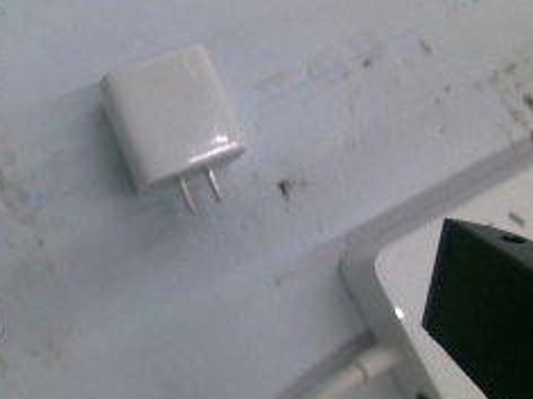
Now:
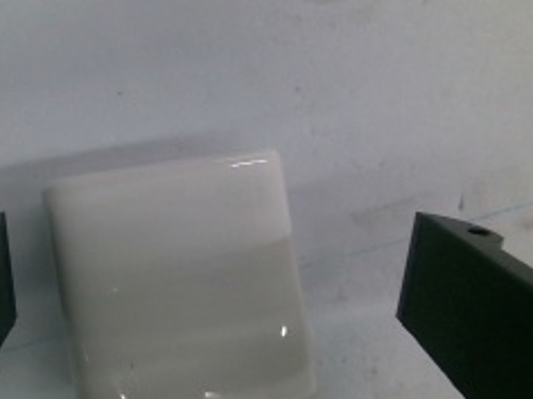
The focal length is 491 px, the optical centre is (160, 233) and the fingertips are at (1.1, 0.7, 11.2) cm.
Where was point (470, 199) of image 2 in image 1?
[313, 67]
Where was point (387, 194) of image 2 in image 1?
[269, 71]
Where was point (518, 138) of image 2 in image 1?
[329, 33]
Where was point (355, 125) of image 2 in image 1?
[244, 40]
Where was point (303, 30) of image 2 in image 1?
[207, 0]
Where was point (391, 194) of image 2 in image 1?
[271, 71]
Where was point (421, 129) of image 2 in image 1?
[278, 37]
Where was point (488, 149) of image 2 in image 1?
[316, 41]
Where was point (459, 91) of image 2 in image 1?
[293, 16]
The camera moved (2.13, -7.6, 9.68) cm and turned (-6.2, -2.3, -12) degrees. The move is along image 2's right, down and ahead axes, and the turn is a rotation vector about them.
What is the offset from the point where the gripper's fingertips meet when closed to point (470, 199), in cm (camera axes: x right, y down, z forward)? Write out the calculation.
In image 1: (313, 67)
Lens distortion: small
Without the rotation = (313, 67) rotated by (6.2, 2.3, 12) degrees = (380, 43)
Disparity in y = 43 − 199 = -156 px
Pixels from centre = 43 − 233 = -190 px
Depth = (focal length × move down − pixels from centre × move ahead) / disparity = (491 × (-7.6) − (-190) × 9.68) / (-156) = (-3731.6 − (-1839.2)) / (-156) = -1892.4 / (-156) = 12.1 cm
Right of the camera = (x − centre x) × depth / focal length = (470 − 160) × 12.1 / 491 = 7.6 cm
Down from the camera = (y − centre y) × depth / focal length = (199 − 233) × 12.1 / 491 = -0.8 cm
Offset = (right, down, depth) − fingertips = (7.6, -0.8, 12.1) − (1.1, 0.7, 11.2) = (6.5, -1.5, 0.9) cm
Between the fingers? no
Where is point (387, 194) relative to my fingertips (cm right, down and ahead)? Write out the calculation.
In image 1: (269, 71)
Lens distortion: small
Without the rotation = (269, 71) rotated by (6.2, 2.3, 12) degrees = (333, 38)
Disparity in y = 38 − 194 = -156 px
Pixels from centre = 38 − 233 = -195 px
Depth = (focal length × move down − pixels from centre × move ahead) / disparity = (491 × (-7.6) − (-195) × 9.68) / (-156) = (-3731.6 − (-1887.6)) / (-156) = -1844 / (-156) = 11.8 cm
Right of the camera = (x − centre x) × depth / focal length = (387 − 160) × 11.8 / 491 = 5.5 cm
Down from the camera = (y − centre y) × depth / focal length = (194 − 233) × 11.8 / 491 = -0.9 cm
Offset = (right, down, depth) − fingertips = (5.5, -0.9, 11.8) − (1.1, 0.7, 11.2) = (4.4, -1.6, 0.6) cm
Between the fingers? maybe
